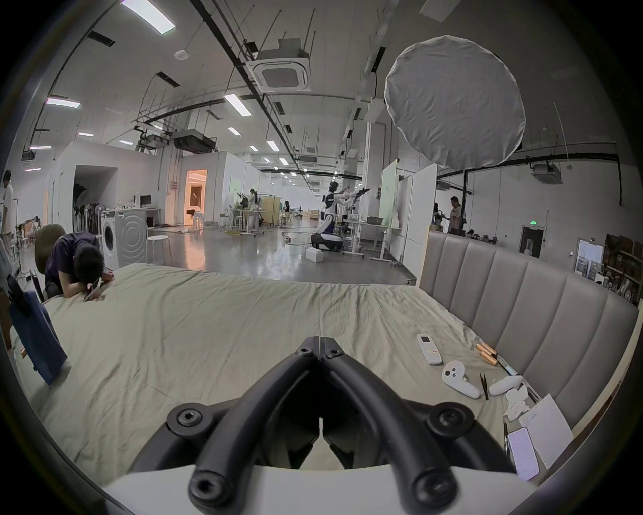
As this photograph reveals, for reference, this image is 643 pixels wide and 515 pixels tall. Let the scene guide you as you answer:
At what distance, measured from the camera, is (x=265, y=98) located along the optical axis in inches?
159.70

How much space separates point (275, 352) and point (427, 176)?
3.016 metres

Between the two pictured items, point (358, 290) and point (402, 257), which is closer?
point (358, 290)

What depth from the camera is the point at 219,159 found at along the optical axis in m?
5.893

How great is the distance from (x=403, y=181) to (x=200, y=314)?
4.150 m

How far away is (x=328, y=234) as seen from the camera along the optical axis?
4.220 meters

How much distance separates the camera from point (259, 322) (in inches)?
23.80

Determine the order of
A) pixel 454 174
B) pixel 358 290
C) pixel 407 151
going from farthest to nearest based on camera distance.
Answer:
1. pixel 454 174
2. pixel 407 151
3. pixel 358 290

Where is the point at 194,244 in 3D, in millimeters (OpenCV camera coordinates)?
(-2966, -300, 3789)

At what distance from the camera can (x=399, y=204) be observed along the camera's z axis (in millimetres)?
3790

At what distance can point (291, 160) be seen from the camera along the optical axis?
22.890ft

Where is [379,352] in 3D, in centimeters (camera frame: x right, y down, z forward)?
(17.3, 28.2, 50.5)

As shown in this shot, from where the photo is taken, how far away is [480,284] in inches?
22.43

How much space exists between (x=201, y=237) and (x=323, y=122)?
577.3 cm

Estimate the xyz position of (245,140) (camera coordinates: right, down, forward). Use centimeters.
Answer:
(-307.1, -470.4, 634.8)

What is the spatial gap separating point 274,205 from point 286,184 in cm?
96.6

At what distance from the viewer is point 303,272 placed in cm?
270.7

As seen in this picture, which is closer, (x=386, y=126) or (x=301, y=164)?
(x=386, y=126)

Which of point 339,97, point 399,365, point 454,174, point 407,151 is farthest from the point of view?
point 454,174

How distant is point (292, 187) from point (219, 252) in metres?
4.405

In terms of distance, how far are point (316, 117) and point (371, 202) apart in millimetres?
3847

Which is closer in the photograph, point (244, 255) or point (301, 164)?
point (244, 255)

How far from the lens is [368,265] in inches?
134.16
